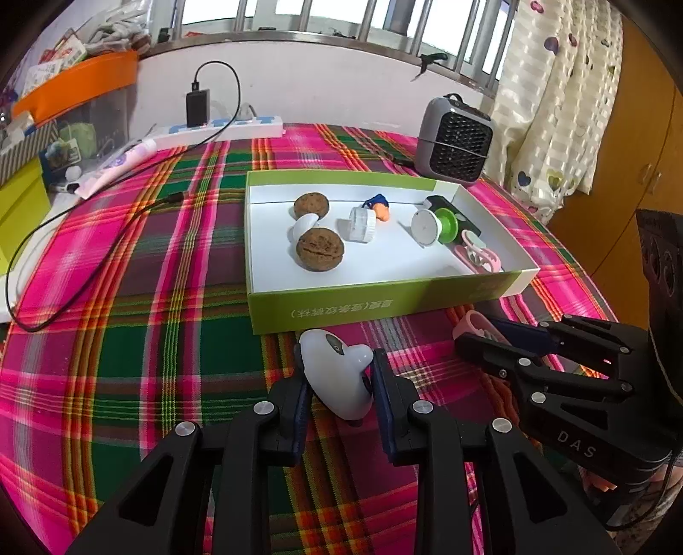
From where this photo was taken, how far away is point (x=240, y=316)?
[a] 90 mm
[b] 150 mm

[b] 150 mm

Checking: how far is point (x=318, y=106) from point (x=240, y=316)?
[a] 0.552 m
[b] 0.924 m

[a] 0.552 m

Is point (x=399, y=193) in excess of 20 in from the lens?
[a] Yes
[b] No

[b] No

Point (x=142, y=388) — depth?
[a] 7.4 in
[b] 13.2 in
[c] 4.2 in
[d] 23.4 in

[c] 4.2 in

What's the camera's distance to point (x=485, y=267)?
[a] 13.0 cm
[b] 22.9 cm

[b] 22.9 cm

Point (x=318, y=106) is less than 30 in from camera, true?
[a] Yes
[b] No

[a] Yes

